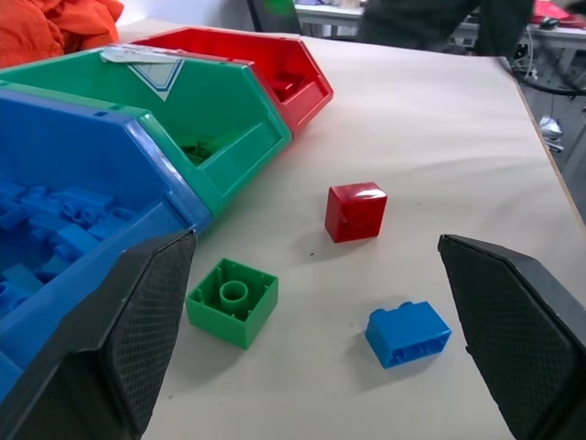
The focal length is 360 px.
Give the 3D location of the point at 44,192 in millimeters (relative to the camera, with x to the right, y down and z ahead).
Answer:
(-151, -18, 222)

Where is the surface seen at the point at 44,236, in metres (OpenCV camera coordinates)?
(-0.141, 0.008, 0.207)

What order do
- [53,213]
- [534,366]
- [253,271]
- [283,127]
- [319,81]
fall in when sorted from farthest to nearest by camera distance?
1. [319,81]
2. [283,127]
3. [53,213]
4. [253,271]
5. [534,366]

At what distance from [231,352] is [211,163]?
10.7cm

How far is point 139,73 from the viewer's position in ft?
0.986

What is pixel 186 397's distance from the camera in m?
0.150

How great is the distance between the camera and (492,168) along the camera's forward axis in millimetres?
320

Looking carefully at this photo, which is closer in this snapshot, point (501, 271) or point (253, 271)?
point (501, 271)

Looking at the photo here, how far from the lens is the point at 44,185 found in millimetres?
227

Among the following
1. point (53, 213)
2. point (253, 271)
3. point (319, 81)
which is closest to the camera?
point (253, 271)

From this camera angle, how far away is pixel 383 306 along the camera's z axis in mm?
191

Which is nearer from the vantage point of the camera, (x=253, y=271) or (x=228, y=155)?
(x=253, y=271)

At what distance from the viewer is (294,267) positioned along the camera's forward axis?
214mm

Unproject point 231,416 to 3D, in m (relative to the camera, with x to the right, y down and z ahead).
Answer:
(-0.023, 0.078, 0.144)

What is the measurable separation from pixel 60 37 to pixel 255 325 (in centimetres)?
55.8

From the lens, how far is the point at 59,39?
51.3 centimetres

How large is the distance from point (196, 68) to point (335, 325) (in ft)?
0.721

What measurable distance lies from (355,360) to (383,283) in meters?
0.054

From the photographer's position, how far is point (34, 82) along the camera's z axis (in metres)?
0.254

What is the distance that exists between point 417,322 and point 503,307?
0.097m

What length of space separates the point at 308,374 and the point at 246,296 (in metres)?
0.044

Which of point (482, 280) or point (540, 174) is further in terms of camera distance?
point (540, 174)

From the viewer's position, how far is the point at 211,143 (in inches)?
11.72
